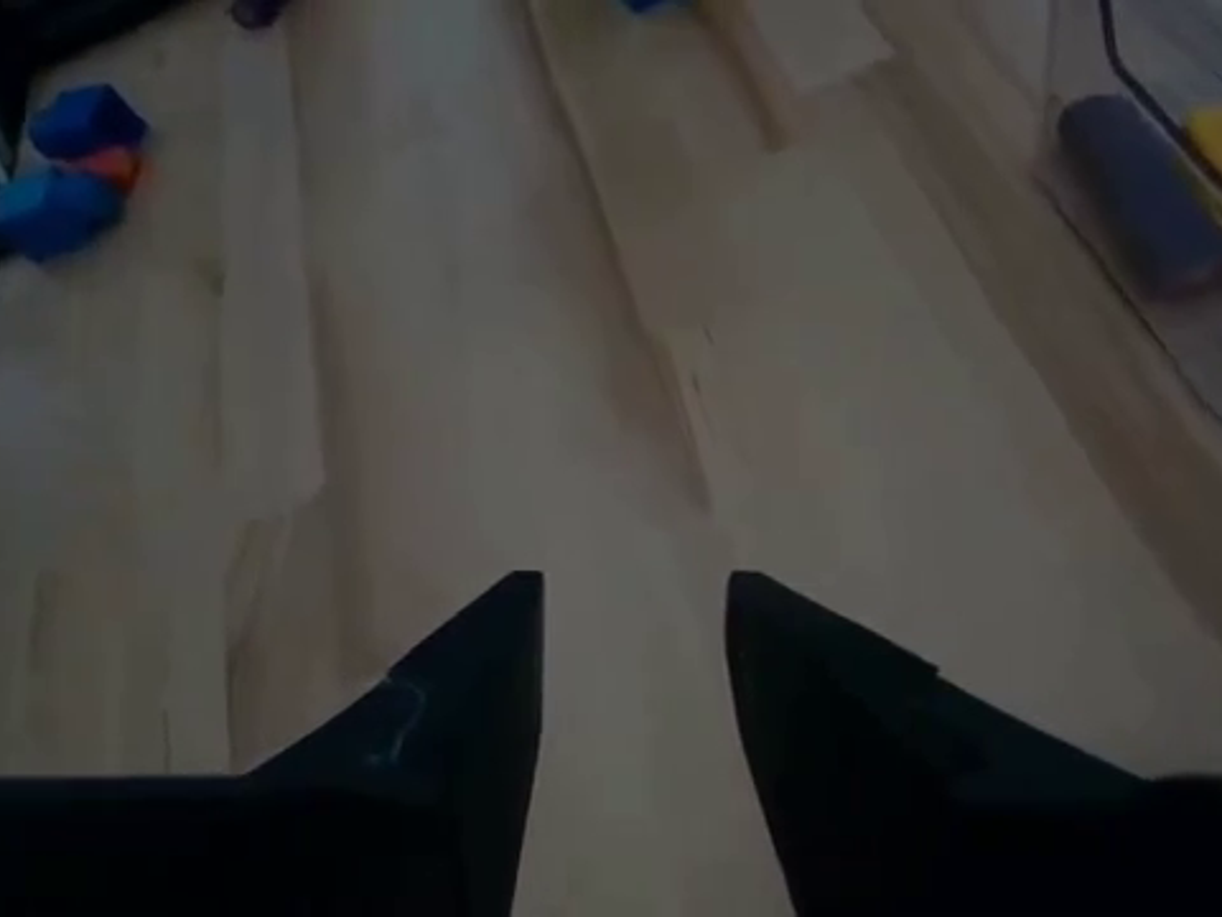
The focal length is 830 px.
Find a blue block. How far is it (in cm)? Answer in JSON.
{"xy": [87, 123], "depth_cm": 45.8}
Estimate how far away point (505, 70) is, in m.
0.410
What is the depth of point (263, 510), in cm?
33.0
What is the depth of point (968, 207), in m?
0.295
